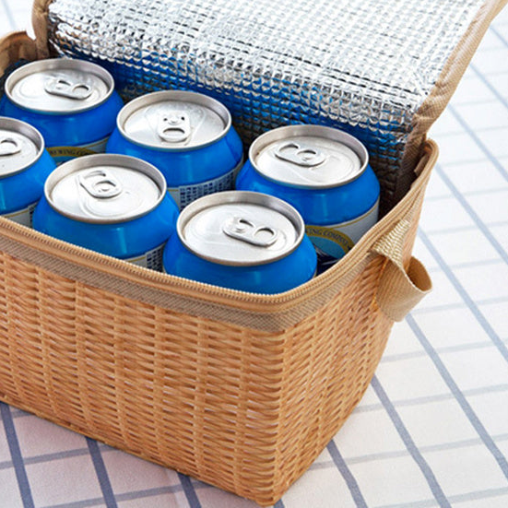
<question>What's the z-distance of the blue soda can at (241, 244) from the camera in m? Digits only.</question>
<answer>0.724</answer>
